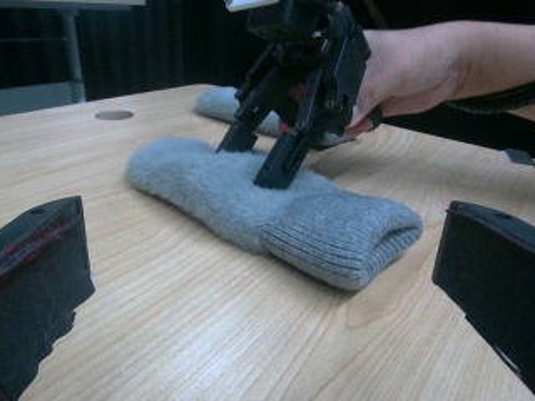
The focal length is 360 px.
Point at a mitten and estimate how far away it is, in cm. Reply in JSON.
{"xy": [275, 201], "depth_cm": 22.9}
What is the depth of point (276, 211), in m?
0.220
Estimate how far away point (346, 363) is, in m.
0.156
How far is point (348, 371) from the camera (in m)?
0.152
